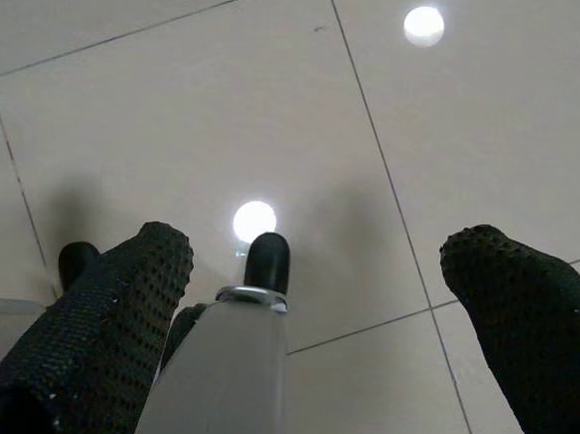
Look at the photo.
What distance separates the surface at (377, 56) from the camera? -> about 60.1cm
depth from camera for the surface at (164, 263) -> about 8.5cm
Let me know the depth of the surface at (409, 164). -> about 60.2cm
